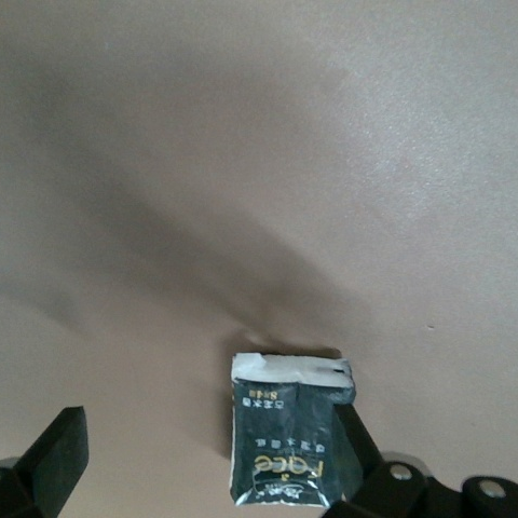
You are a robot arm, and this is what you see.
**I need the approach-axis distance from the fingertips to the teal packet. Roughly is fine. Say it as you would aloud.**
seventeen millimetres

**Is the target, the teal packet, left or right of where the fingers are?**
right

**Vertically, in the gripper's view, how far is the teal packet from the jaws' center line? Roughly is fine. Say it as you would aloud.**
down: twenty-eight millimetres

